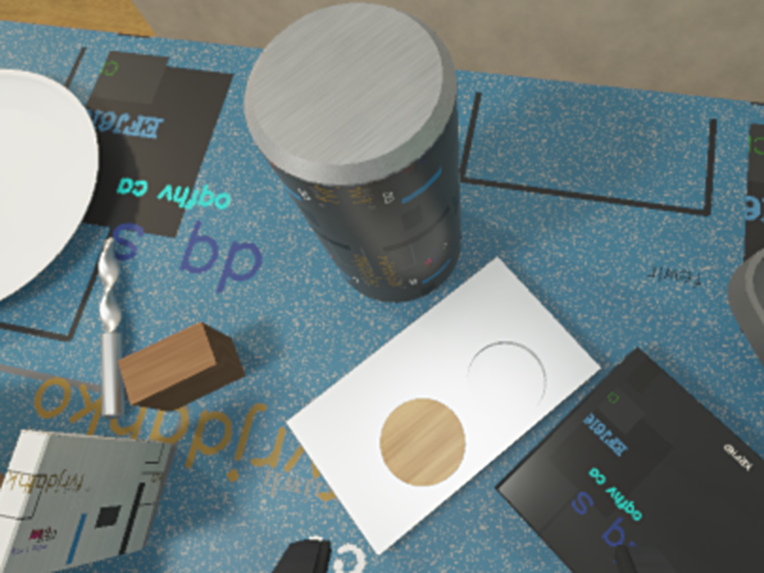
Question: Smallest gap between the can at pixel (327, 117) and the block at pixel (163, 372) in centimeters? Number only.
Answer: 6.5

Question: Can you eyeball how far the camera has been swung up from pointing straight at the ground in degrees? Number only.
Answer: 21

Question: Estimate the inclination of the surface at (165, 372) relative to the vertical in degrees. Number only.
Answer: 90

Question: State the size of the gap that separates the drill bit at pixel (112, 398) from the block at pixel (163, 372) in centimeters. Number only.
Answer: 1.5

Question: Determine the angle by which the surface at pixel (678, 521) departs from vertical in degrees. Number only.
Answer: 90

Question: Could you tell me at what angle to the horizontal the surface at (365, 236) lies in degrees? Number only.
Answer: 90

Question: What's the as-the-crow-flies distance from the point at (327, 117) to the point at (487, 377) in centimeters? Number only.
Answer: 14.1

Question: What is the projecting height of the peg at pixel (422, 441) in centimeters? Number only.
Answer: 2.0

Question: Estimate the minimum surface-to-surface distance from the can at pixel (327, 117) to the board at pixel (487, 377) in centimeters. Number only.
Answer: 0.8

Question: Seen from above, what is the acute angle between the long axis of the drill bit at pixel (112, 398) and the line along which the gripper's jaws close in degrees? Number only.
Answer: 77

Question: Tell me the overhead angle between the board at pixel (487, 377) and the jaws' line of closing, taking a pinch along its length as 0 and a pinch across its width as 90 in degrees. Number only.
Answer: 39

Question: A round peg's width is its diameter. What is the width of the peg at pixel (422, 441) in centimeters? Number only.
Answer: 3.6

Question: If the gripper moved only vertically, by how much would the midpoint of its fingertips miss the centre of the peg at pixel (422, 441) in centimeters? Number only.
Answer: 3.4

